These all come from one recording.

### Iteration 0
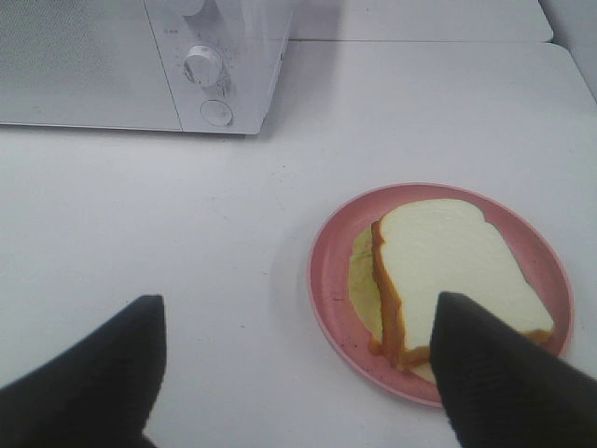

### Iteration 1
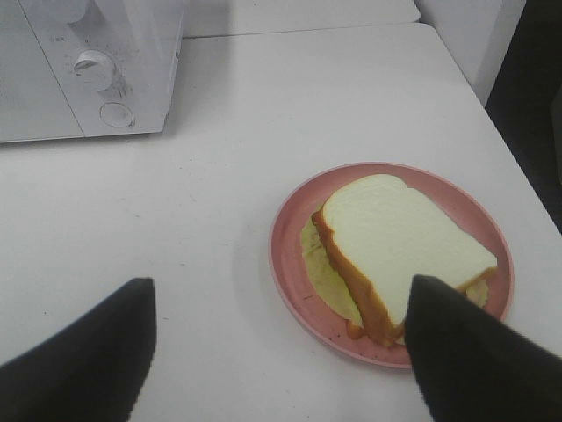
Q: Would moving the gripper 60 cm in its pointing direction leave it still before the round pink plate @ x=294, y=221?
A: no
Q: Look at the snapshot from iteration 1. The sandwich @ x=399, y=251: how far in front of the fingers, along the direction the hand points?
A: Roughly 21 cm.
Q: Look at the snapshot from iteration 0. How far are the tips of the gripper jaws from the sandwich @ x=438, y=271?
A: Estimated at 27 cm.
